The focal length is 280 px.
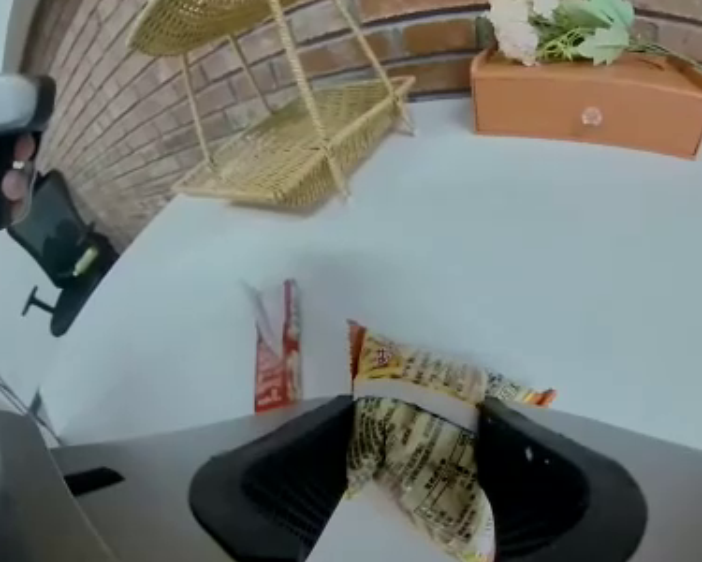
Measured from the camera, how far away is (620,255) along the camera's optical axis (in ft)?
0.423

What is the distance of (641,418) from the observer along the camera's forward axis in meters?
0.081

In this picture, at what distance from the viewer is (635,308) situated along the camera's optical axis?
109 mm

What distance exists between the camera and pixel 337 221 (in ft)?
0.833

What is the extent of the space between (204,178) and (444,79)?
1.202 ft

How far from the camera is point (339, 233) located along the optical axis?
24.3 cm

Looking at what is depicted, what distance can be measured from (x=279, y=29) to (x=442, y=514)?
11.95 inches

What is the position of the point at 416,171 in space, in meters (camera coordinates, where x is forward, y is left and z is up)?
(0.263, -0.062, 0.109)

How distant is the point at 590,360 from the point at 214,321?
0.861 ft

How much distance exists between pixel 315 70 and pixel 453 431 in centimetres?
53.9

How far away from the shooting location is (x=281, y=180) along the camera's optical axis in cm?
30.0

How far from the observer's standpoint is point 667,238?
11.7cm

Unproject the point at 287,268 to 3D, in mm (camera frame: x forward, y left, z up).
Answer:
(239, 53, 10)

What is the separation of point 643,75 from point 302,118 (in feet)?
1.470

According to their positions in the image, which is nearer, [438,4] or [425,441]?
[425,441]

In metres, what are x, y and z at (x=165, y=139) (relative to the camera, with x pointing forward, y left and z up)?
(0.724, 0.547, 0.386)

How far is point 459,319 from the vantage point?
15.3 cm

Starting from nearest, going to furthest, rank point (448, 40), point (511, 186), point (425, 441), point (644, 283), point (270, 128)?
point (425, 441) < point (644, 283) < point (511, 186) < point (448, 40) < point (270, 128)

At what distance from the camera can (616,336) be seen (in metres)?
0.107

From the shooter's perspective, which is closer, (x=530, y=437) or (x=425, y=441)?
(x=530, y=437)

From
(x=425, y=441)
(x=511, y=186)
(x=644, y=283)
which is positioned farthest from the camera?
(x=511, y=186)

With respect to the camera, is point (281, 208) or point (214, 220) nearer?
point (281, 208)

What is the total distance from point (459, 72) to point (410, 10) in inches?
4.49
